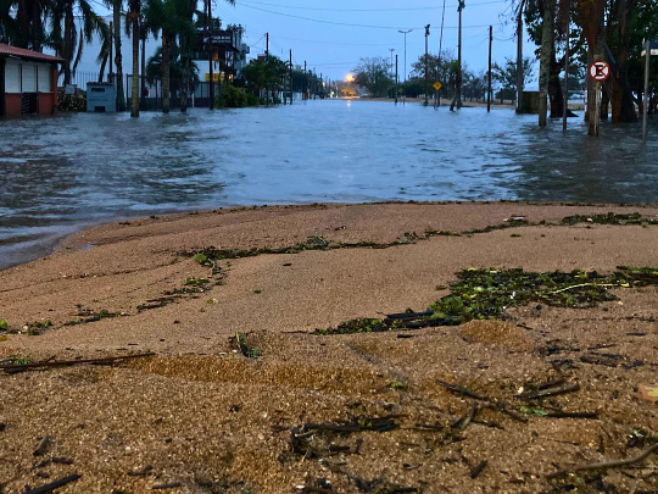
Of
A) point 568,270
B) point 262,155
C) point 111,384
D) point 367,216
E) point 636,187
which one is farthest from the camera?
point 262,155

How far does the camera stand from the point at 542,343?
371cm

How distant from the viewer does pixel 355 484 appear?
2433 millimetres

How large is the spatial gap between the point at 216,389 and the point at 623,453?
1.39 meters

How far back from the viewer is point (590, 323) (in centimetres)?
409

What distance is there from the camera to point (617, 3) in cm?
3426

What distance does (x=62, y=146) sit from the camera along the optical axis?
2098 cm

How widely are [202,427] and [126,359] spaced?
84 centimetres

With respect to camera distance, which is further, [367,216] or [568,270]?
[367,216]

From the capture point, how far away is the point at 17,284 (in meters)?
6.45

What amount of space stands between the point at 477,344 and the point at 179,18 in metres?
47.7

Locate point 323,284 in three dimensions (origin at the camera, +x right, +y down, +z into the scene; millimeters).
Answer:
(-38, 250, 5550)

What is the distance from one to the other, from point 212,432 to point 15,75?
36.8 meters

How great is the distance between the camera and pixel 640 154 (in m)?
19.8

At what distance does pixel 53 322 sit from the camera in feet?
15.8

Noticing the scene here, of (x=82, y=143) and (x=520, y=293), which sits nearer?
(x=520, y=293)

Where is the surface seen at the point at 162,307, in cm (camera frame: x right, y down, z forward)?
(-104, 38, 515)

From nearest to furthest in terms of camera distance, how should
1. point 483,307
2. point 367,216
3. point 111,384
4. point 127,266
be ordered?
point 111,384, point 483,307, point 127,266, point 367,216

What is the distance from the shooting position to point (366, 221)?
9.00 metres

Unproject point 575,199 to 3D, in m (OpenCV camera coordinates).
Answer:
(3.70, -0.72, 12.79)

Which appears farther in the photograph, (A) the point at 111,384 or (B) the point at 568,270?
(B) the point at 568,270

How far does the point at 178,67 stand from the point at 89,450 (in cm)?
5862

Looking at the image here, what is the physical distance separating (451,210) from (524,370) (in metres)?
6.95
